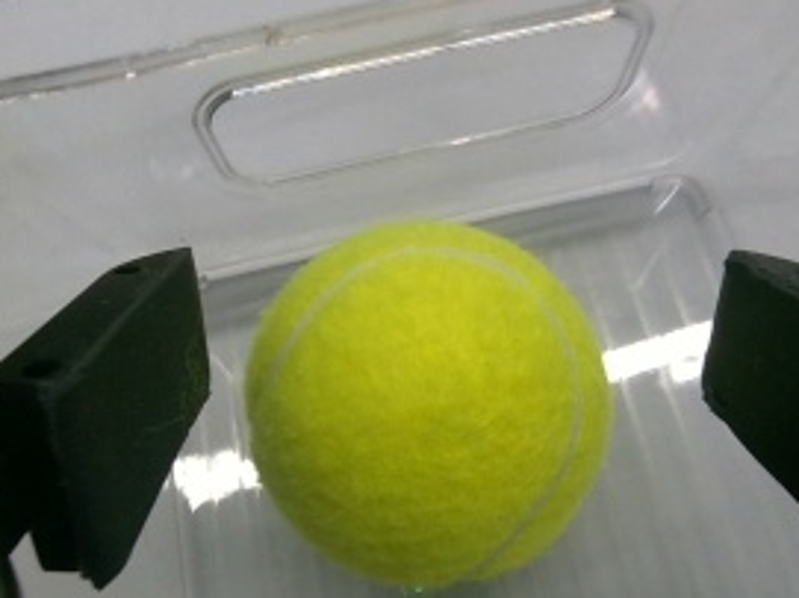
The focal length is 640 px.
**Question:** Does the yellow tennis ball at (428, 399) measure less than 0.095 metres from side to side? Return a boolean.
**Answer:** True

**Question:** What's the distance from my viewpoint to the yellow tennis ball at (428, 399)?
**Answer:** Approximately 3.6 inches

